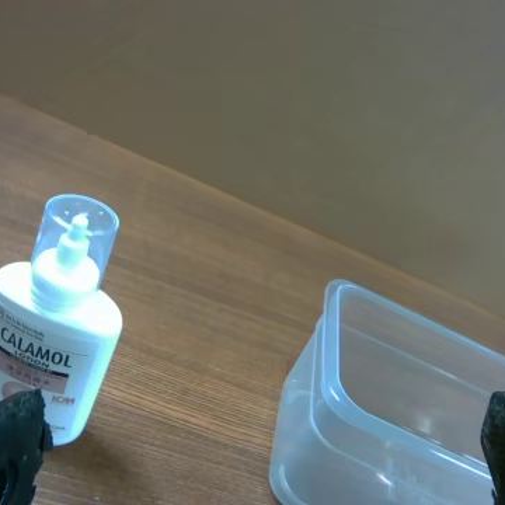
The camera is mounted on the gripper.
Which side of centre, right or left, is the only one the small white Calamol bottle at 52,320 is absent from? Answer: right
Viewing the camera frame correctly, on which side of the gripper is the small white Calamol bottle at 52,320, right or left? Answer: left
